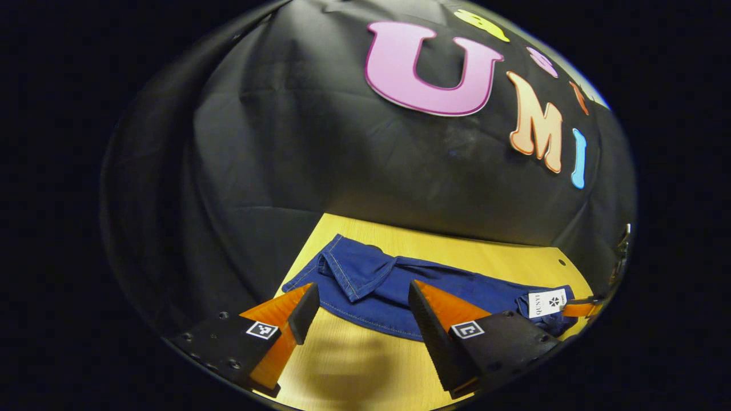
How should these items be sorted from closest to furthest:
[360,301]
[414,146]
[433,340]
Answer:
[433,340], [360,301], [414,146]

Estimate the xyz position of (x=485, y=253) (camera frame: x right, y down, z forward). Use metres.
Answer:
(0.358, 0.150, 0.446)

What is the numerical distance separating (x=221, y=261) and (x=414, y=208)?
2.169 ft

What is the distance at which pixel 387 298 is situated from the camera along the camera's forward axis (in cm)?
26.9

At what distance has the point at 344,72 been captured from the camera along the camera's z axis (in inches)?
11.29

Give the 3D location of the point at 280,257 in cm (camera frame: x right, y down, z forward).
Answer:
(-27.6, 17.8, 52.9)

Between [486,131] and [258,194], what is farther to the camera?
[258,194]

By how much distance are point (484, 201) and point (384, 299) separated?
38.2cm

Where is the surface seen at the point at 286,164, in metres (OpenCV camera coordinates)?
(-0.197, -0.128, 0.415)

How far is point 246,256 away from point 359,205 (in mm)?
436

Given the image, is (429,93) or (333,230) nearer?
(429,93)

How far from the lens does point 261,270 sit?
52.9cm

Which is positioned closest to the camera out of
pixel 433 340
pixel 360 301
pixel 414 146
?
pixel 433 340

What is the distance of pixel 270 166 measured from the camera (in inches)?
16.39

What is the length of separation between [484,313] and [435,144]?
37.7 centimetres

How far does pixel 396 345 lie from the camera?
191 mm

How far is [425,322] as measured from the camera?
9.2cm

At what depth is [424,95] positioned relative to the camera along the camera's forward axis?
298 mm

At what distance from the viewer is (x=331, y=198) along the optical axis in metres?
0.469

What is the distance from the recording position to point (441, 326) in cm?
7.4

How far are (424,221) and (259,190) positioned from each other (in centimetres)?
46.6

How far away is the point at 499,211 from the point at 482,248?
0.456 feet

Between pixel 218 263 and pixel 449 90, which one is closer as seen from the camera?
pixel 449 90
